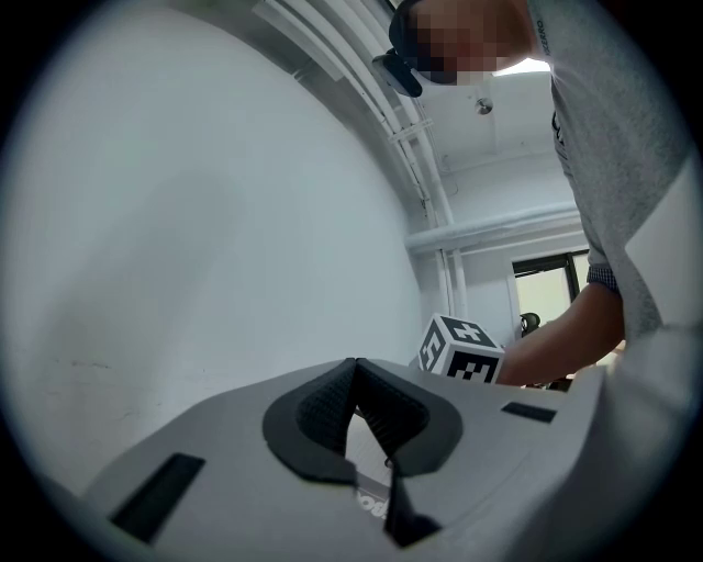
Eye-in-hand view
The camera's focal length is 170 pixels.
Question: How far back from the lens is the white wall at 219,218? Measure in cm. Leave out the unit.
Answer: 36.7

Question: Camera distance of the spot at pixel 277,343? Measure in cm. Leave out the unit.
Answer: 46.8

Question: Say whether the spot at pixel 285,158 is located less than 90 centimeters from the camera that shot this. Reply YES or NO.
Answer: YES

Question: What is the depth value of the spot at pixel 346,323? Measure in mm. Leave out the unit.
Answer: 764

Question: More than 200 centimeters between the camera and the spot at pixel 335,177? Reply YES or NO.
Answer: NO

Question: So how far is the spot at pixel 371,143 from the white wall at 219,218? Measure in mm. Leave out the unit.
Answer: 1799

